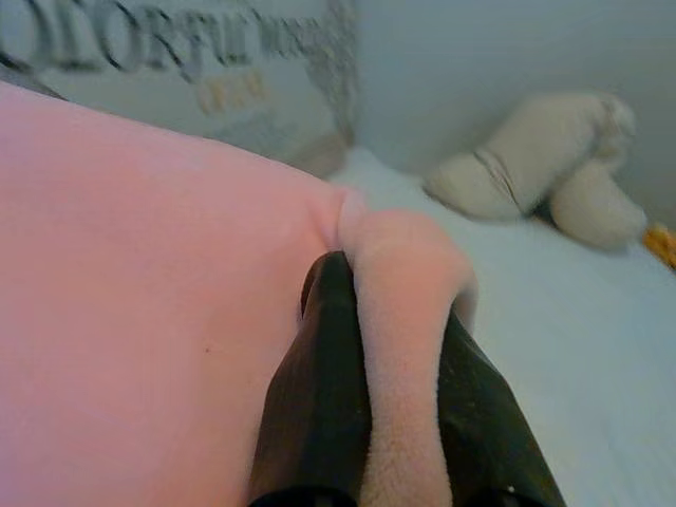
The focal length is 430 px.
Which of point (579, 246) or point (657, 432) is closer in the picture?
point (657, 432)

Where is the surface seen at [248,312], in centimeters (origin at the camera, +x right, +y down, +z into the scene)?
(-2.0, 1.4, 9.5)

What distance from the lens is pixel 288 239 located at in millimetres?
111

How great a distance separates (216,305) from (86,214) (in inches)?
1.56

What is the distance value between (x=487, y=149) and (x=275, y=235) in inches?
37.85

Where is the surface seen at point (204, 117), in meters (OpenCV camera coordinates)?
(-0.167, -0.166, 0.535)

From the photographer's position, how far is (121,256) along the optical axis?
0.099m

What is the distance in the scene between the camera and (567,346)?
60.8cm

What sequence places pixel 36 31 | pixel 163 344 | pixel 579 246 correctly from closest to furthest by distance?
pixel 163 344
pixel 36 31
pixel 579 246

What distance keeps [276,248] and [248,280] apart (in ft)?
0.038

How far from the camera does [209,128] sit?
55.1 centimetres

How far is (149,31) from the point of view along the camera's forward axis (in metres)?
0.429

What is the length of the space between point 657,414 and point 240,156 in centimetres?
62.7

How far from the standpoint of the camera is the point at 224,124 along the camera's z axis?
0.580 metres

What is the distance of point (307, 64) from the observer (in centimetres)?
79.4

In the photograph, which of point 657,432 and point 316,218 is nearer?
point 316,218

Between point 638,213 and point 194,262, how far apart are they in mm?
1048

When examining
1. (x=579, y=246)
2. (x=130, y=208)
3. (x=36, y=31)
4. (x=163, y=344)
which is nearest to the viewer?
(x=163, y=344)

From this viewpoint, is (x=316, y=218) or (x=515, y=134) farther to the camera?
(x=515, y=134)

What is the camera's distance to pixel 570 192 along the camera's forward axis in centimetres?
92.1

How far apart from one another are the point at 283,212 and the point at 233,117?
53.0 cm

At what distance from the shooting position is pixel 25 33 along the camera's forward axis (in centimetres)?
32.2

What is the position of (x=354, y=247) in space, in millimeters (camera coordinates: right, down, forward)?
(3, -1, 86)
